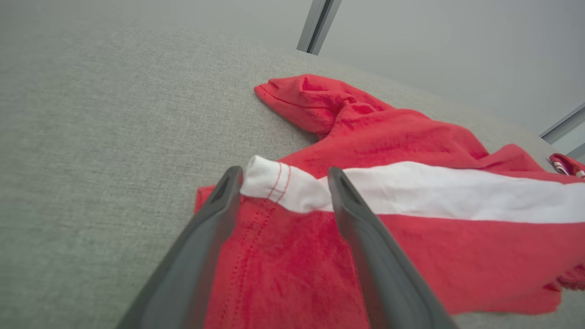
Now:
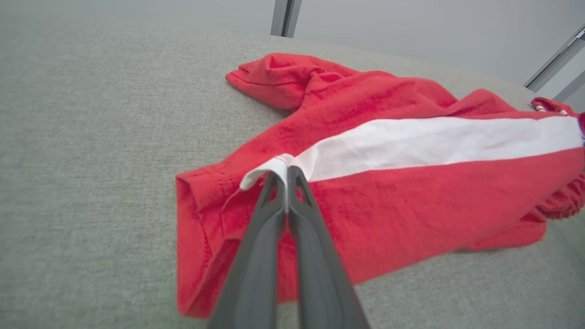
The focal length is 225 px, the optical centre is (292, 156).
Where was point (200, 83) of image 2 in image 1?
[228, 91]
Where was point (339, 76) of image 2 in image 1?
[371, 109]
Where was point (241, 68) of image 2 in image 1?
[271, 83]
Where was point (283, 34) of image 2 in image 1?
[309, 49]
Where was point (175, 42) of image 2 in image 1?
[208, 45]
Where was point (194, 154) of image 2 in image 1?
[214, 165]
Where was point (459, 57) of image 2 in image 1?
[479, 98]
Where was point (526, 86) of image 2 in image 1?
[542, 136]
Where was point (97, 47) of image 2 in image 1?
[132, 38]
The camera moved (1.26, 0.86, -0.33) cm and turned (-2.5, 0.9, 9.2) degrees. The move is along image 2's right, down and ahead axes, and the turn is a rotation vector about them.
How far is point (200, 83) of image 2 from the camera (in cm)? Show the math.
In image 1: (228, 91)
Lens distortion: small
Without the rotation = (228, 91) rotated by (2.5, -0.9, -9.2) degrees = (213, 92)
Parallax in x = 213 − 200 = 13 px
Pixels from centre = 213 − 292 = -79 px
Depth = (focal length × move right − pixels from centre × move ahead) ÷ parallax = (225 × 1.26 − (-79) × (-0.33)) ÷ 13 = (283.5 − 26.07) ÷ 13 = 257.43 ÷ 13 = 19.8 cm
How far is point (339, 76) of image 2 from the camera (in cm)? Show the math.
In image 1: (371, 109)
Lens distortion: small
Without the rotation = (371, 109) rotated by (2.5, -0.9, -9.2) degrees = (359, 87)
Parallax in x = 359 − 339 = 20 px
Pixels from centre = 359 − 292 = 67 px
Depth = (focal length × move right − pixels from centre × move ahead) ÷ parallax = (225 × 1.26 − 67 × (-0.33)) ÷ 20 = (283.5 − (-22.11)) ÷ 20 = 305.61 ÷ 20 = 15.3 cm
